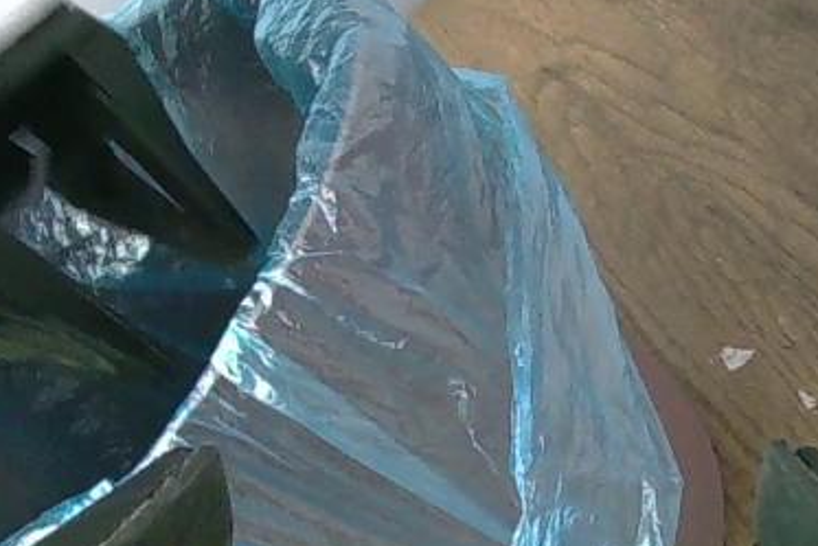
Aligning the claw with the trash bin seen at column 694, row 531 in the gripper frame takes 9.4 centimeters right and 23.3 centimeters down.
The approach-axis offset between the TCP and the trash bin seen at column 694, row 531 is 21.5 centimeters.
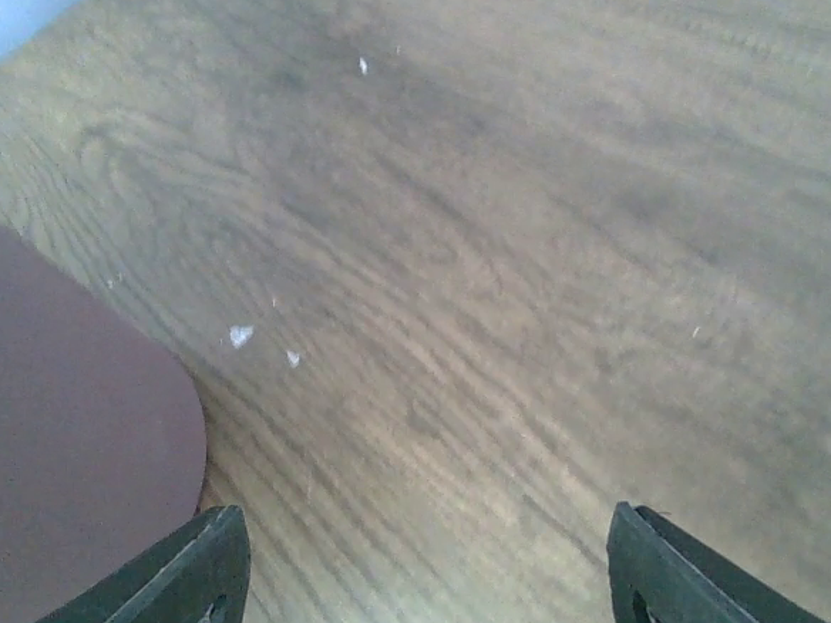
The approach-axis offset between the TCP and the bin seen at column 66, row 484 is 7.5 centimeters.
